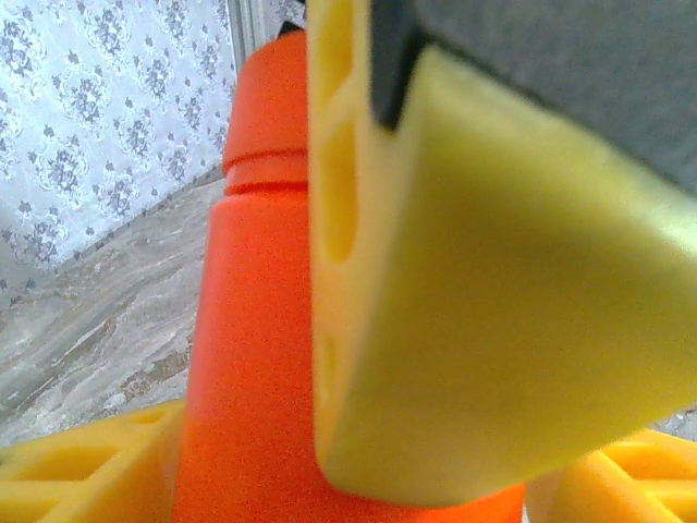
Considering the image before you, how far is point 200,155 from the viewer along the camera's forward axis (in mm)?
710

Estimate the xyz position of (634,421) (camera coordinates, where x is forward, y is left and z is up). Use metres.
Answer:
(0.031, -0.021, -0.012)

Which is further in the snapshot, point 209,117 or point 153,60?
point 209,117

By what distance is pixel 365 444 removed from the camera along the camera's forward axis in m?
0.04

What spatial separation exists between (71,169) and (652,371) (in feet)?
1.99

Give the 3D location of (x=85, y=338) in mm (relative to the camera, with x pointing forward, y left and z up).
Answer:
(419, 266, -75)

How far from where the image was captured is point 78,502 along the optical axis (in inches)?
2.10

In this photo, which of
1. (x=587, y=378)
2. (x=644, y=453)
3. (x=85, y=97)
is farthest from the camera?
(x=85, y=97)

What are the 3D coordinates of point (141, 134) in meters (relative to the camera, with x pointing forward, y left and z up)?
(0.587, 0.294, 0.176)

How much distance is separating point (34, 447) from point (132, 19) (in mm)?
616

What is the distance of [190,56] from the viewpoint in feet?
2.08

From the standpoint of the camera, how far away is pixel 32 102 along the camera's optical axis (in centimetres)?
44.7

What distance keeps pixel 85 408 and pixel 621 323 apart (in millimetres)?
429

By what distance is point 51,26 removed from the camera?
448 mm

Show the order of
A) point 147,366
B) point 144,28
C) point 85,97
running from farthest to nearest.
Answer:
point 144,28 → point 85,97 → point 147,366

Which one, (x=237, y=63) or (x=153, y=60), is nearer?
(x=153, y=60)

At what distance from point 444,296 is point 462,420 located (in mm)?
13

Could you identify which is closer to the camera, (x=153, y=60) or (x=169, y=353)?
(x=169, y=353)

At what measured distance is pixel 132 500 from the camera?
0.201 ft

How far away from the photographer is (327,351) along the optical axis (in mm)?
37

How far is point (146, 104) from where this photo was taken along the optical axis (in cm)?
58.3

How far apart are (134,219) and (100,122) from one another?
135mm

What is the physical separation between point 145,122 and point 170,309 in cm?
29.3
